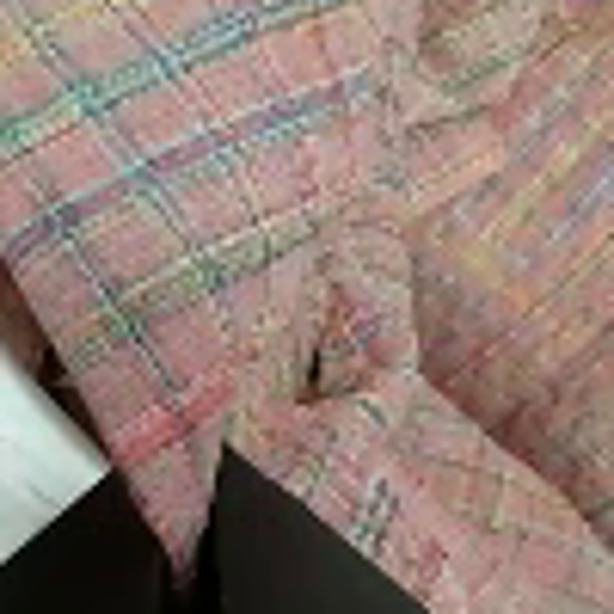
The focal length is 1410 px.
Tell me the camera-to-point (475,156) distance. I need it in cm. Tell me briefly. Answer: The depth is 35.6 cm.
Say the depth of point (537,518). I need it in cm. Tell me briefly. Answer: I'd estimate 37.2 cm.
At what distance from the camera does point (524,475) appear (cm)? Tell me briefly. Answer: The camera is 37.8 cm from point (524,475).
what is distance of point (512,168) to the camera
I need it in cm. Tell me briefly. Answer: Its depth is about 35.8 cm.
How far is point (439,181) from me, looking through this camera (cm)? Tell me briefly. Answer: About 35.5 cm from the camera.
